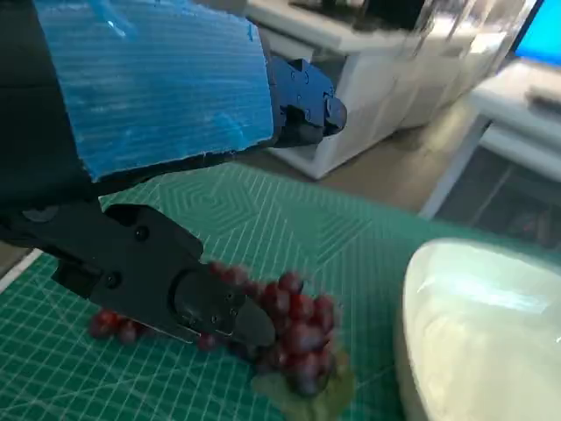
Operator: Estimate how far from the lens point (523, 115) is. I need it in cm.
Robot: Point (523, 115) sits 78.6 centimetres from the camera.
Operator: Estimate the real-world distance between the grapes located at (289, 333) and the plate located at (473, 333). I need it in cm.
Robot: The distance of the grapes located at (289, 333) from the plate located at (473, 333) is about 19.7 centimetres.
Operator: I'd like the distance from the camera to point (468, 358). I need it in cm.
Robot: Relative to the camera, point (468, 358) sits at a depth of 28.4 centimetres.
Operator: Compare the depth of the grapes located at (289, 333) and point (353, 324). Which is farther?
Robot: When the grapes located at (289, 333) and point (353, 324) are compared by camera distance, the farther is point (353, 324).
Operator: Based on this photo, what's the distance between point (458, 406) and point (55, 267) in cm?
Robot: The actual distance between point (458, 406) and point (55, 267) is close to 31.7 centimetres.
Operator: Range to the plate located at (473, 333) in cm?
Robot: The plate located at (473, 333) sits 30.6 centimetres from the camera.
Operator: At what distance from the camera does point (55, 267) appear in cm?
Robot: Seen from the camera, point (55, 267) lies at a depth of 25.9 centimetres.
Operator: How far off is point (248, 246) from whoever took this picture in cm?
Robot: Measured from the camera, point (248, 246) is 32.6 centimetres away.
